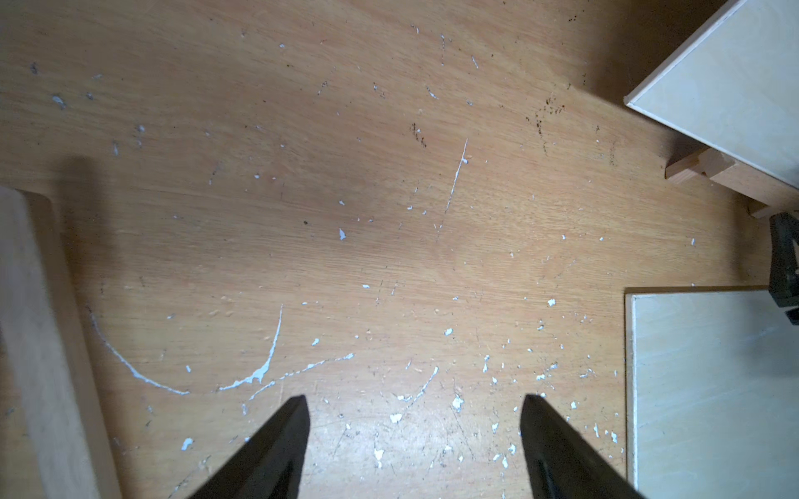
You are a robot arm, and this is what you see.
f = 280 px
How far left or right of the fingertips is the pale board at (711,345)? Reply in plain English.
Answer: Around 13.4 inches right.
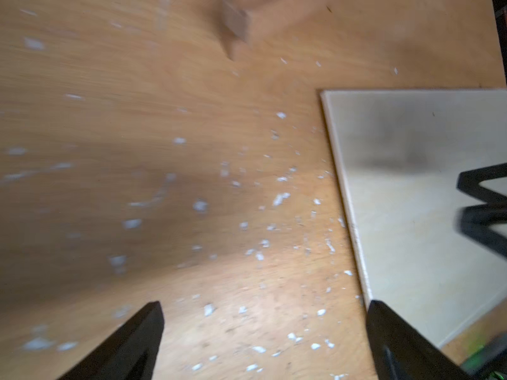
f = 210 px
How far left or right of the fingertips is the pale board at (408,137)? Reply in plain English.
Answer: Around 7.8 inches right.
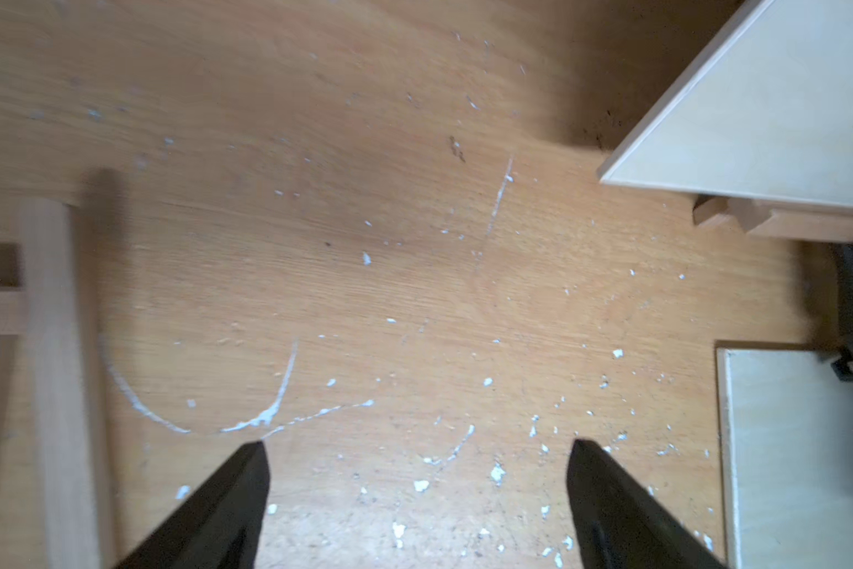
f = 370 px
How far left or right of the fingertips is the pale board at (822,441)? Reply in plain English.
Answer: Around 13.4 inches right.
